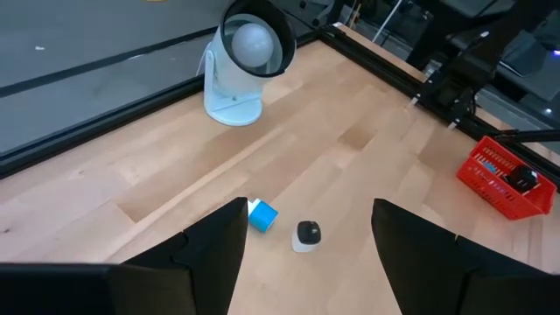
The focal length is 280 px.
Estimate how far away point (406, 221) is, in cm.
8.4
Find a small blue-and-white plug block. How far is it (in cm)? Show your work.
Position in the image: (263, 214)
Opposite edges: (252, 224), (266, 203)
Size in the image = √((266 - 252)² + (224 - 203)²) = 25 px
True size ≈ 3.2 cm
Depth = focal length × true size / size in the image = 280 × 3.2 / 25 = 35.8 cm
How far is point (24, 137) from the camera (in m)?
1.292
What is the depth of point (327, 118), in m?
0.580
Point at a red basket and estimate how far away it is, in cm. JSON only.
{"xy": [520, 206], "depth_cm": 51.6}
